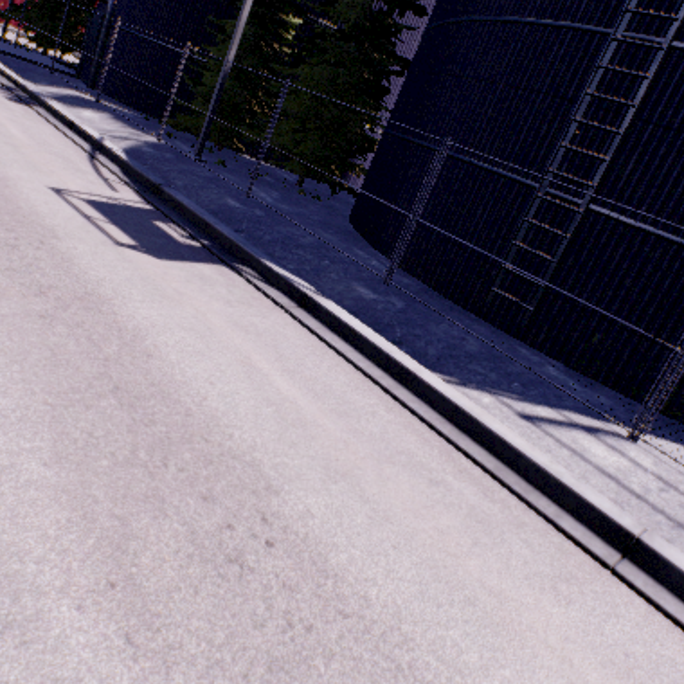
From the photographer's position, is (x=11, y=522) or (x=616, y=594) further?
(x=616, y=594)

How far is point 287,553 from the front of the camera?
161 inches

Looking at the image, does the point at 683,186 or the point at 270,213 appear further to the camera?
the point at 270,213

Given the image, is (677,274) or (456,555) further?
(677,274)

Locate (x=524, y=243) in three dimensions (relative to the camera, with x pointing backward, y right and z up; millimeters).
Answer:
(-11637, 3701, 2059)

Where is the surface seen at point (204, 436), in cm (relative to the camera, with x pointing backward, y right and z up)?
(-487, -115, -75)

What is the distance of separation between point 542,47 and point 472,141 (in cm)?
231

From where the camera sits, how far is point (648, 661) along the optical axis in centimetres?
463

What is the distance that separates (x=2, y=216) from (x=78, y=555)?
5.76 metres

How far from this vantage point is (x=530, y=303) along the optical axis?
11656 mm

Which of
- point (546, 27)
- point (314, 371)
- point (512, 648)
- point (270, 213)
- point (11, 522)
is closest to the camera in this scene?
point (11, 522)

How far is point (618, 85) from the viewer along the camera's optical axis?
10345 millimetres

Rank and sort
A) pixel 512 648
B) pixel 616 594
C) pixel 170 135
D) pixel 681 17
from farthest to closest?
pixel 170 135
pixel 681 17
pixel 616 594
pixel 512 648

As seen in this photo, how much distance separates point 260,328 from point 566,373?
20.7 feet

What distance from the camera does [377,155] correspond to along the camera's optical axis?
55.4 ft

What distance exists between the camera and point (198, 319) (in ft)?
22.7

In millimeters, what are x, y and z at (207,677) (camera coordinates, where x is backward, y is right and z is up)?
(-3095, -677, -1650)

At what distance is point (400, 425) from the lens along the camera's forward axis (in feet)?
21.4

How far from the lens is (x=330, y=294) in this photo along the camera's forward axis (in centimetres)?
1042

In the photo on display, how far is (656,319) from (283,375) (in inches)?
300

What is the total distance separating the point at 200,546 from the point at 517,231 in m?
9.33

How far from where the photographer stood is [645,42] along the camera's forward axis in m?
9.73

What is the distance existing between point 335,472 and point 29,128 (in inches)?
479
